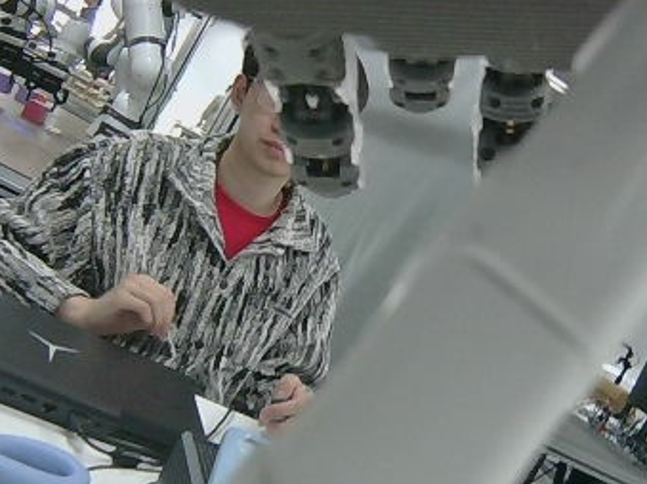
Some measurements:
Question: Tell me if the spot at (617, 33) is farther away than the spot at (56, 465). Return a boolean.
Answer: false

Question: how far away is the spot at (562, 286) from the camera in this shot
Answer: approximately 0.061 m

Question: Does the gap between the lens and the spot at (304, 324) exceed 0.7 m? Return a boolean.
Answer: true

